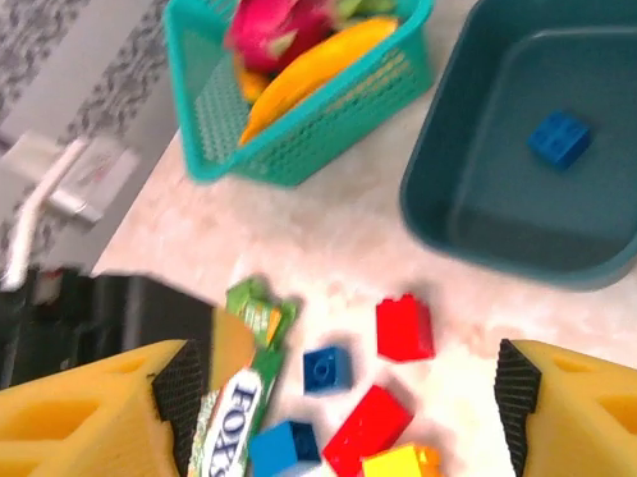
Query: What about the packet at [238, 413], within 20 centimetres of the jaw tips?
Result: no
